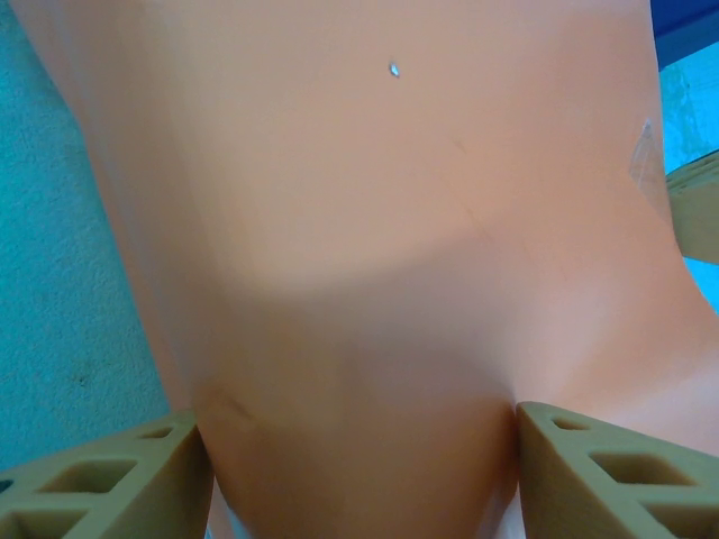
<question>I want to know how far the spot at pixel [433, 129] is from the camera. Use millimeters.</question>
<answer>about 86 mm</answer>
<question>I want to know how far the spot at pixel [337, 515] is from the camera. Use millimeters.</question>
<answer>about 70 mm</answer>
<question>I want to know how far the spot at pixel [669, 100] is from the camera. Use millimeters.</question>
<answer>about 346 mm</answer>
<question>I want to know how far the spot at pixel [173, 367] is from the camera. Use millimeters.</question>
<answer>about 113 mm</answer>
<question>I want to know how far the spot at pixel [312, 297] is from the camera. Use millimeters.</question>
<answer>about 68 mm</answer>
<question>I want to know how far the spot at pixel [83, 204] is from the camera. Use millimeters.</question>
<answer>about 103 mm</answer>
